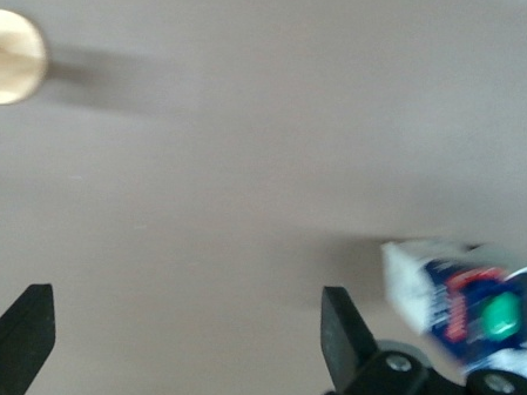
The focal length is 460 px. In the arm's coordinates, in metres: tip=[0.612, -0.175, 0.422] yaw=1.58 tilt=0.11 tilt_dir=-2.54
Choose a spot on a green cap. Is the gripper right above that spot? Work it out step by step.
Green cap: at (500, 315)
Where the gripper would land: (230, 191)
Gap right in the image ≈ 0.239 m
Gap up in the image ≈ -0.092 m
Image right, in the arm's axes = (cos(yaw), sin(yaw)) = (cos(1.58), sin(1.58)) = (-0.009, 1.000)
Image up, in the arm's axes = (-sin(yaw), cos(yaw)) = (-1.000, -0.009)
Move = gap right × image right + gap up × image up = 0.239 × (-0.009, 1.000) + (-0.092) × (-1.000, -0.009) = (0.090, 0.240) m
New position = tip + move = (0.612, -0.175) + (0.090, 0.240) = (0.702, 0.065) m
Length of the move = √(0.090² + 0.240²) = 0.256 m
Lined up (within 0.02 m)? 0.256 ≥ 0.02, so no
